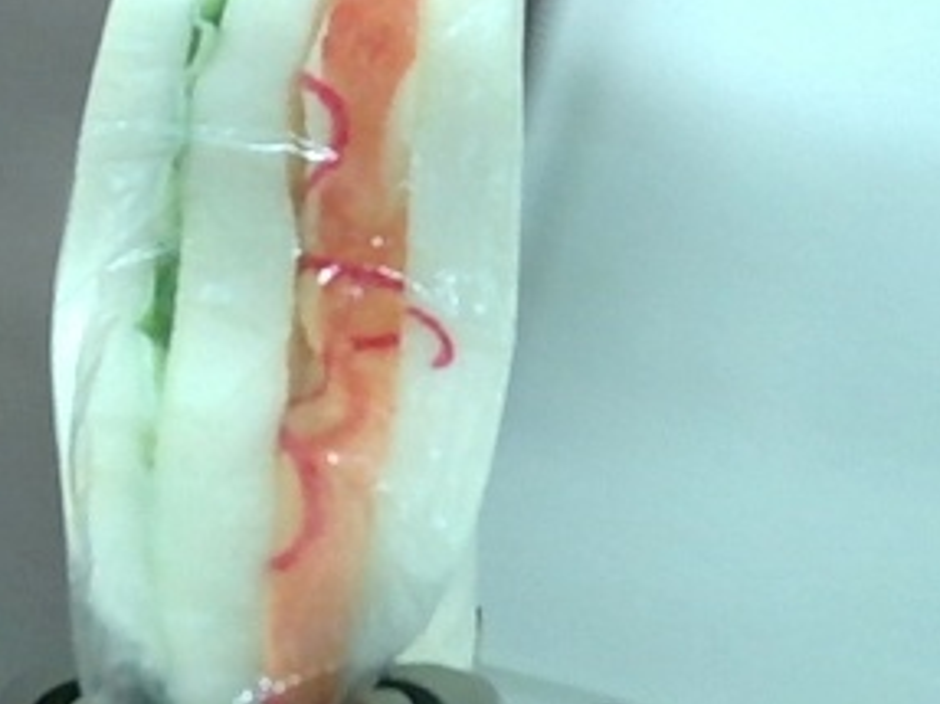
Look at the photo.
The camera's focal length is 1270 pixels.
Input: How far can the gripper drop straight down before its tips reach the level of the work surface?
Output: About 0.174 meters
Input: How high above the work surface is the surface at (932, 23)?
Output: About 0.000 meters
